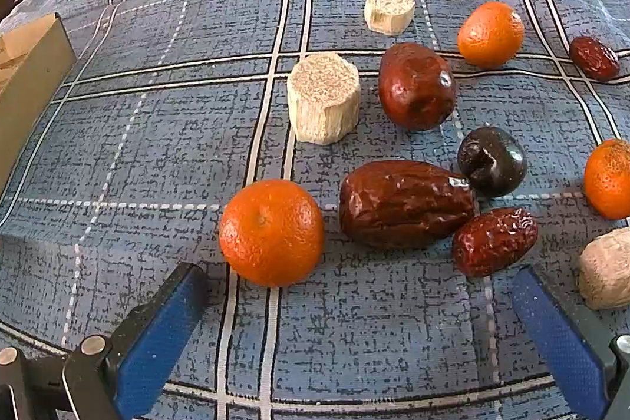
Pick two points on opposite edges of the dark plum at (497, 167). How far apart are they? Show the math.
True size ≈ 2.6 cm
Opposite edges: (465, 135), (517, 187)
Size in pixels = sqrt((517 - 465)^2 + (187 - 135)^2) = 74 px
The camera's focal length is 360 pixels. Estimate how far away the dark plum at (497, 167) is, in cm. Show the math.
Depth = focal length * true size / size in pixels = 360 * 2.6 / 74 = 12.6 cm
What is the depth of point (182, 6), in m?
0.212
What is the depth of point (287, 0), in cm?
20.7
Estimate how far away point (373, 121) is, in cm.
15.2
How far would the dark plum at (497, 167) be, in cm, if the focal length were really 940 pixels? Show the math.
Depth = focal length * true size / size in pixels = 940 * 2.6 / 74 = 33.0 cm
